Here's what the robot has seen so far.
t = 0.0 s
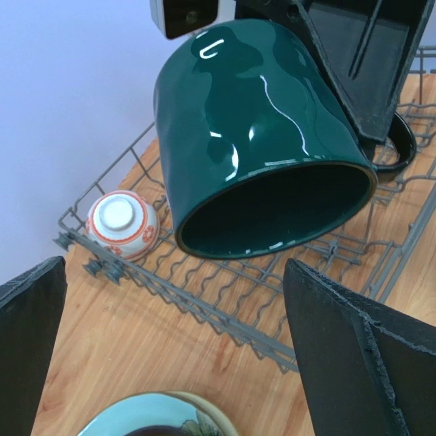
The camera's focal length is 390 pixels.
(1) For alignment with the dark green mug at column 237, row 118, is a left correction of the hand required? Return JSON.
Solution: {"answer": false}
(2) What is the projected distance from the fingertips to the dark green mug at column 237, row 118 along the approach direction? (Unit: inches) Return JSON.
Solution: {"answer_in": 2.0}
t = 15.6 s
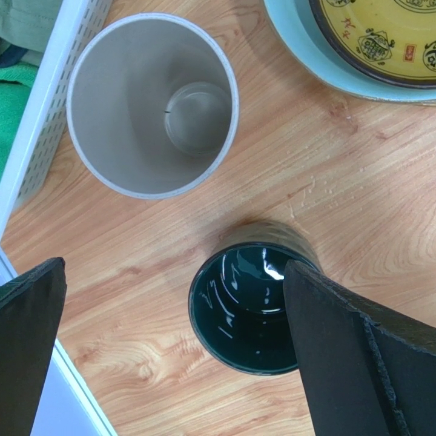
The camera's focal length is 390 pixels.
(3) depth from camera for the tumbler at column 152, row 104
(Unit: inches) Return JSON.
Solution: {"answer_in": 11.5}
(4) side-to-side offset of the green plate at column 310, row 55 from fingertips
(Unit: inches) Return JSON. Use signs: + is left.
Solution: {"left_in": -3.3}
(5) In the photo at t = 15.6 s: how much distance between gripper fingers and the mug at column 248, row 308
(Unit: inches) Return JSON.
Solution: {"answer_in": 7.4}
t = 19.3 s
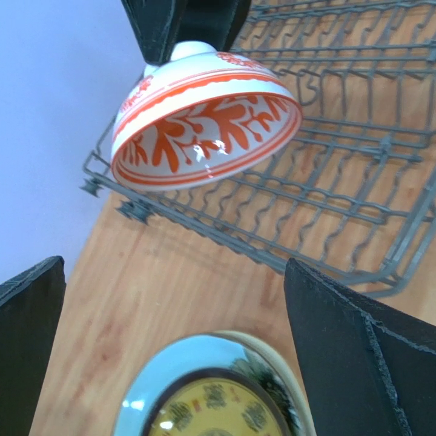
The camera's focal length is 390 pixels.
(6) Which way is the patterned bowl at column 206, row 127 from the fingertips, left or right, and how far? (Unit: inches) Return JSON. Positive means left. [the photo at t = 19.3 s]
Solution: {"left_in": -0.8}
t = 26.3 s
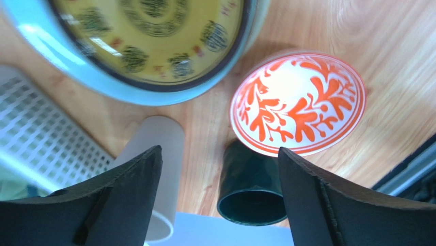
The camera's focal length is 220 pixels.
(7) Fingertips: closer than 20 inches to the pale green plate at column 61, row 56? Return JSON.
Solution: {"answer": true}
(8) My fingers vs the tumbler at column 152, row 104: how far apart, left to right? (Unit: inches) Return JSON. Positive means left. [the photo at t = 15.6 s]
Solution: {"left_in": 0.7}
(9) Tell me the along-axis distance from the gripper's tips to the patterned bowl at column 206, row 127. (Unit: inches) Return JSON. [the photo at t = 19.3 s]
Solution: {"answer_in": 5.5}
